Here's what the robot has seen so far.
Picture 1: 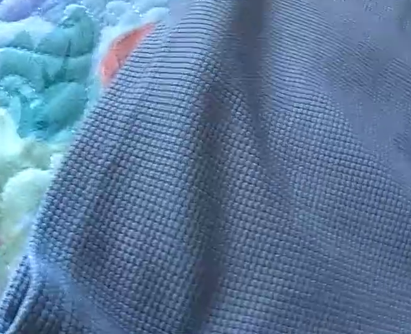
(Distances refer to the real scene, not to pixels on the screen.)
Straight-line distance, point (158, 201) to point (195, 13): ninety-six millimetres.
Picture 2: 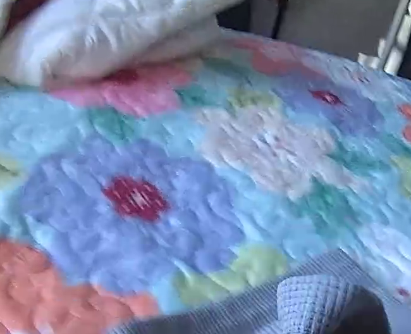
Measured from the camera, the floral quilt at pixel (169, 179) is four hundred thirteen millimetres away.
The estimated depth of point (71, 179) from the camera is three hundred eighty-two millimetres.
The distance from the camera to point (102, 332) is two hundred fifty-four millimetres.
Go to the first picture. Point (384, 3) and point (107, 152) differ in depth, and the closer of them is point (107, 152).
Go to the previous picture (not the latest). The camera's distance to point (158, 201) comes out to one hundred fifty-three millimetres.
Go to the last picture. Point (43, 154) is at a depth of four hundred eight millimetres.
